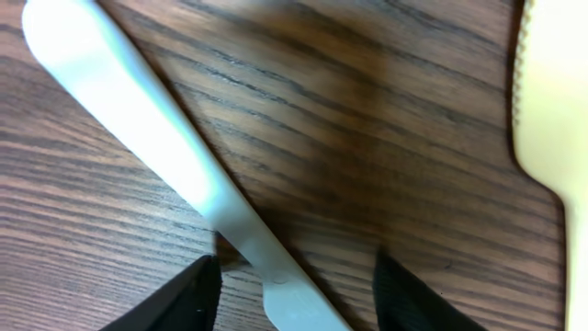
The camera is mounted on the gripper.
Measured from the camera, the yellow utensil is 7.0 cm away.
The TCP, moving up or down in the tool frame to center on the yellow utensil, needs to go 5.9 cm up.
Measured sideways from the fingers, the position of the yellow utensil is 6.2 cm to the right.
